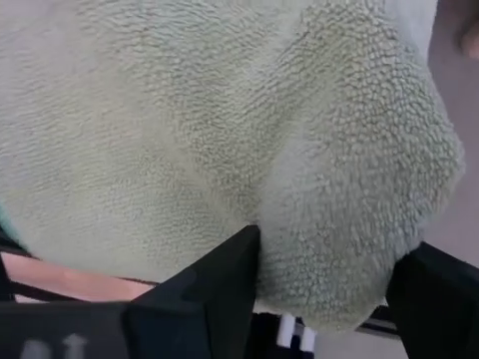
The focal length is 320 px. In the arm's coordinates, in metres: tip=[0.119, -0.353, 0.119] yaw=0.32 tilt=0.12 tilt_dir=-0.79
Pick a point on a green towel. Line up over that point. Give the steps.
Green towel: pixel (213, 150)
Going straight down, the gripper lands at: (315, 239)
Gap right in the image ≈ -0.033 m
Gap up in the image ≈ 0.027 m
Image right, in the arm's axes = (cos(yaw), sin(yaw)) = (cos(0.32), sin(0.32)) = (0.949, 0.315)
Image up, in the arm's axes = (-sin(yaw), cos(yaw)) = (-0.315, 0.949)
Move = gap right × image right + gap up × image up = -0.033 × (0.949, 0.315) + 0.027 × (-0.315, 0.949) = (-0.040, 0.015) m
Target = tip + move = (0.119, -0.353) + (-0.040, 0.015) = (0.079, -0.338) m
Distance to move = √((-0.040)² + 0.015²) = 0.043 m
Lined up to begin with (within 0.02 m)? 0.043 ≥ 0.02, so no
